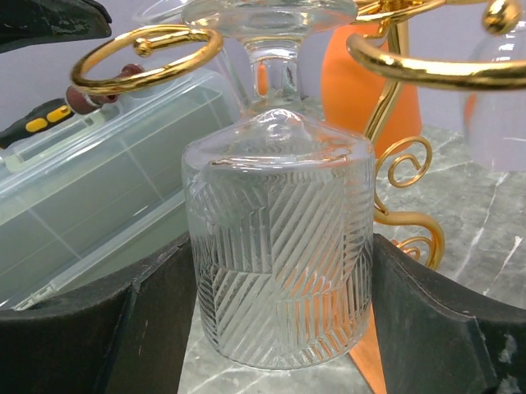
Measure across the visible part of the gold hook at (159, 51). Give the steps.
Physical size ≈ 4.5 cm
Endpoints: (72, 81), (218, 32)
Size in pixels = √((218 − 72)² + (81 − 32)²) = 154 px
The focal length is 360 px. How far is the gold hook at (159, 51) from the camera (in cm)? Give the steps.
Distance from the camera = focal length × physical size ÷ size in pixels = 360 × 4.5 ÷ 154 = 10.5 cm
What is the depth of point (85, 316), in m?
0.066
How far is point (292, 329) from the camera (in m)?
0.112
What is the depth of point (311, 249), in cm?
10.6
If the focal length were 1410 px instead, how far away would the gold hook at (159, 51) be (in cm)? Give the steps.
Distance from the camera = focal length × physical size ÷ size in pixels = 1410 × 4.5 ÷ 154 = 41.2 cm
